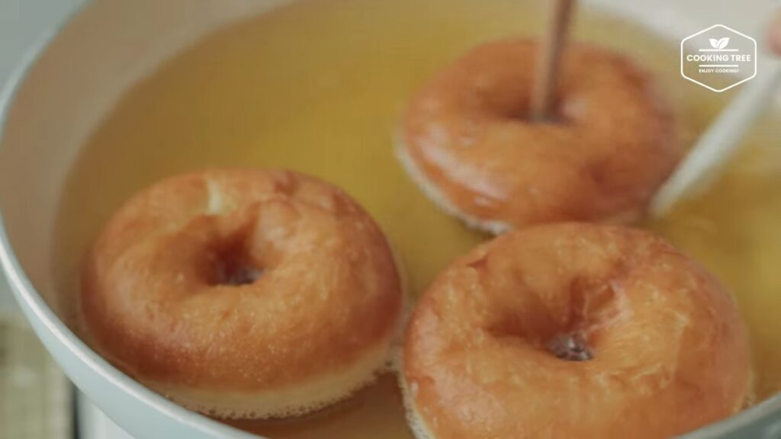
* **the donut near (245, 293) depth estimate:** 14.9 inches
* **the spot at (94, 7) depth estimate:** 17.8 inches
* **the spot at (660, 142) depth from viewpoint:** 17.3 inches
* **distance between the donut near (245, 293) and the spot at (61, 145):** 3.9 inches
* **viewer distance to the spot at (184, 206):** 15.8 inches
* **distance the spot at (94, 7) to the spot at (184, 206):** 3.6 inches
